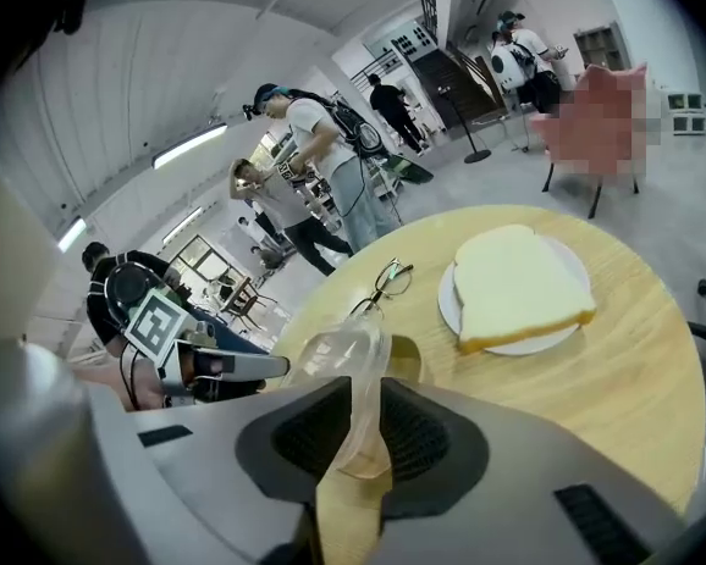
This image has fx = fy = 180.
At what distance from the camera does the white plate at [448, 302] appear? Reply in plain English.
That's 19.4 cm.
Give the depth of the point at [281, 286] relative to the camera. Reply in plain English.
The depth is 375.0 cm.
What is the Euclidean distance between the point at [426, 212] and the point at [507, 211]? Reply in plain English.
Best guess: 190.8 cm.
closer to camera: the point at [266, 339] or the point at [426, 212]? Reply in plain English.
The point at [426, 212] is in front.
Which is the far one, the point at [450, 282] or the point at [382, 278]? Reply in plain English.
It's the point at [382, 278].
